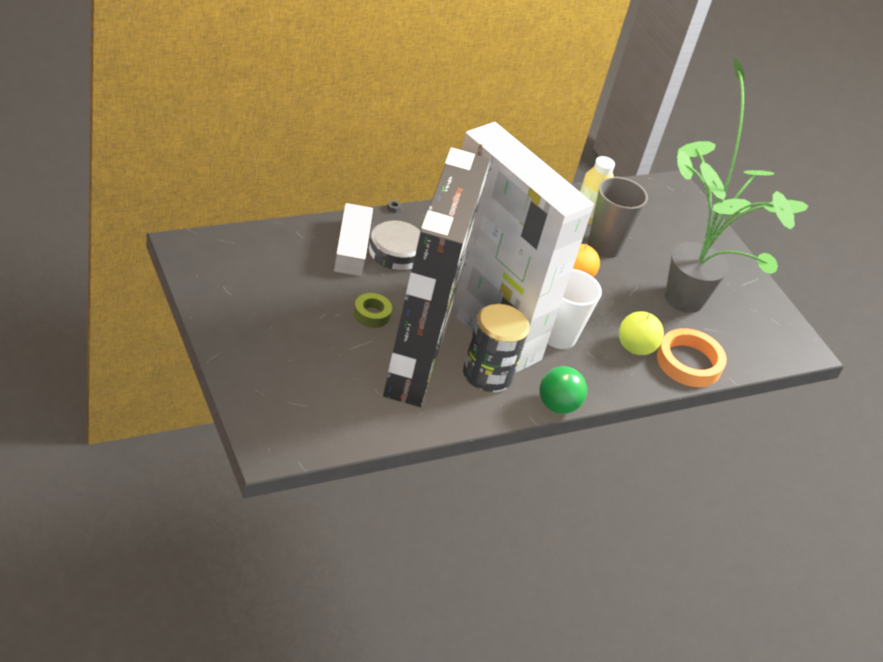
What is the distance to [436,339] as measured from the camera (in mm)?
1783

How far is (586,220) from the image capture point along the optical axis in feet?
5.915

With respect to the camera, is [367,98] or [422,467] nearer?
[367,98]

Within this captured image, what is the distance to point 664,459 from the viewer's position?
3063 millimetres

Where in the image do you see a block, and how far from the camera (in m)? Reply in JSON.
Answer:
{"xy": [353, 240], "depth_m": 2.049}

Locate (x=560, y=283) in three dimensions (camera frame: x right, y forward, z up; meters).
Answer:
(0.164, 1.871, 0.066)

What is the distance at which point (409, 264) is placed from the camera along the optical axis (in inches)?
81.34

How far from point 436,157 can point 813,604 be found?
1.228 meters

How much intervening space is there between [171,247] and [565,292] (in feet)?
1.937

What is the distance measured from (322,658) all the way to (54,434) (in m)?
0.750

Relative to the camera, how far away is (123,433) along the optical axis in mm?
2804

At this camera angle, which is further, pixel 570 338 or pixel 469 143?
pixel 570 338

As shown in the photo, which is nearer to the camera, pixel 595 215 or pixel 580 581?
pixel 595 215

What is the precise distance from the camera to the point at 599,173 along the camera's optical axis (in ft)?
7.189

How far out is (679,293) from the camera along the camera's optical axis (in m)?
2.104

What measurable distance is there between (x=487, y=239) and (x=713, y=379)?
41.0cm

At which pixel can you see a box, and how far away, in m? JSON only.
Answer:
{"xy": [435, 276], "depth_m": 1.713}

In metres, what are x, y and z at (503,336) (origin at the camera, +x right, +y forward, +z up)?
(0.085, 1.846, -0.008)

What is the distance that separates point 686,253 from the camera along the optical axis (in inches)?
82.88
